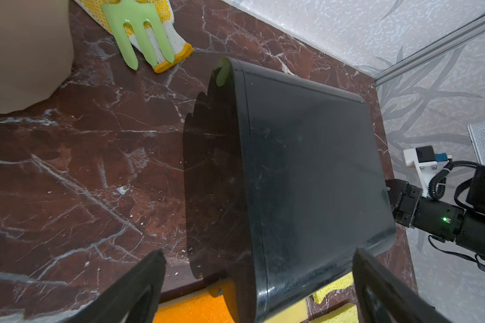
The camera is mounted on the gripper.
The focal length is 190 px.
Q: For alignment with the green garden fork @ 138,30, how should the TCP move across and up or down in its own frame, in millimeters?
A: 175 millimeters left, then 108 millimeters up
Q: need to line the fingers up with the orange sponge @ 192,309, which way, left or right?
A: left
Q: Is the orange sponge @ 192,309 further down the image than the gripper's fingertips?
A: yes
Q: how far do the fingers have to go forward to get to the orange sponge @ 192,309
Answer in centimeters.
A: 6.7 centimeters
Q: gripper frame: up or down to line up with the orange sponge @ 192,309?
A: down
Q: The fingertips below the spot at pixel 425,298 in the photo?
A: no
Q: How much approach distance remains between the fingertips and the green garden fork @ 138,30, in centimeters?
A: 26.6 centimeters
